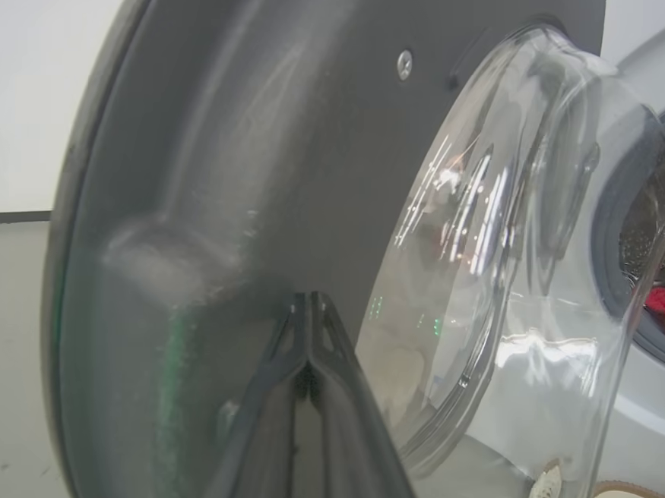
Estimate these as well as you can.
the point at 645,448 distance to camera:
45.9 centimetres
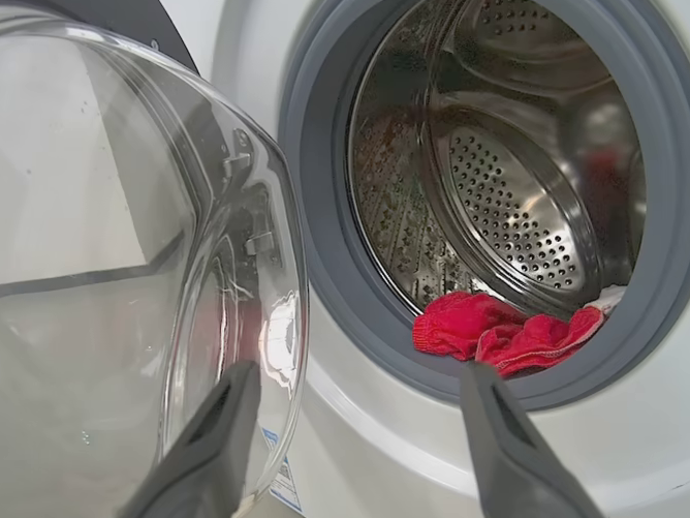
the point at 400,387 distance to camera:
46.3 centimetres
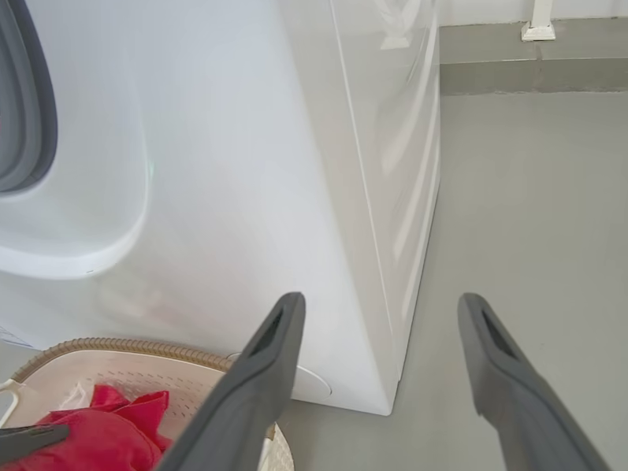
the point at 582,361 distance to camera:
37.8 centimetres
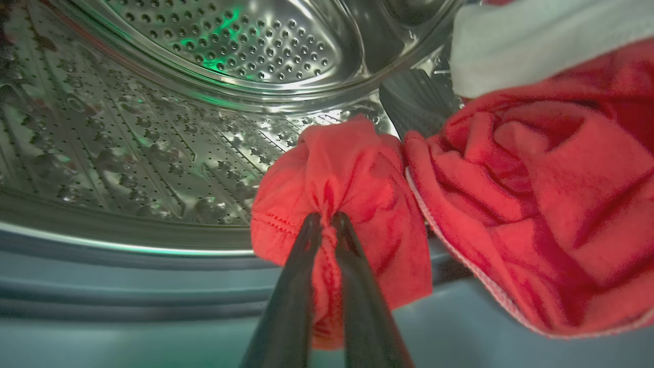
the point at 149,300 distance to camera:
12.1 centimetres
